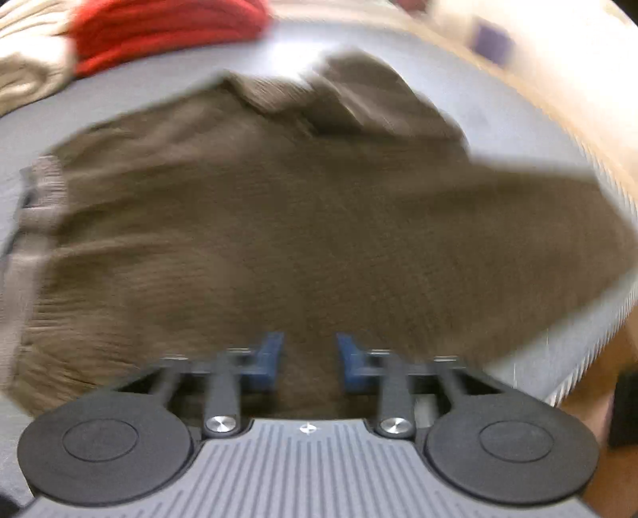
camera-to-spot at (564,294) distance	23.1 centimetres
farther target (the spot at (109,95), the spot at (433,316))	the spot at (109,95)
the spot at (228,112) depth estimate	32.5 centimetres
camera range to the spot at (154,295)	18.3 centimetres
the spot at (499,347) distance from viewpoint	19.4 centimetres
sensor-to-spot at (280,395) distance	15.9 centimetres
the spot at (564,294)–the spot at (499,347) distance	13.1 centimetres
